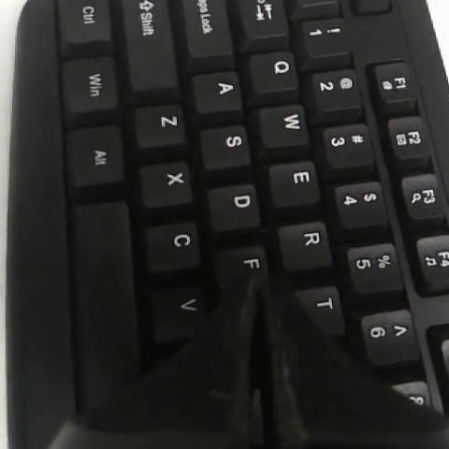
### What is the Euclidean distance from the gripper fingertips to the keyboard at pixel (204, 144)?
(a) 59mm
(b) 90mm
a

